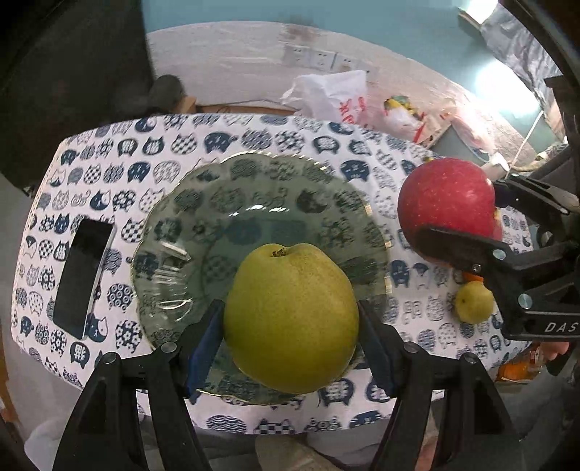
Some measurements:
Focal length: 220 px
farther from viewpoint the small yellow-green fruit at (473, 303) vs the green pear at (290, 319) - the small yellow-green fruit
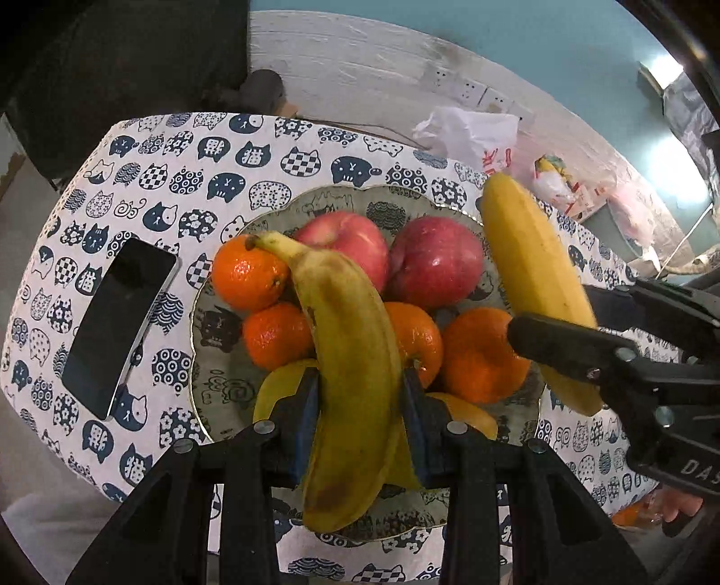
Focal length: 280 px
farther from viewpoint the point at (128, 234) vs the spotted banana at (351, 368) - the point at (128, 234)
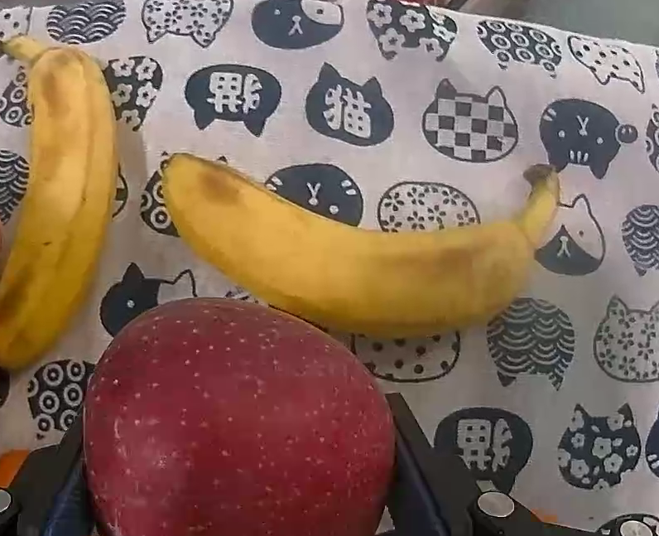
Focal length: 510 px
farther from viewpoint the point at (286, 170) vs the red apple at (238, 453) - the point at (286, 170)
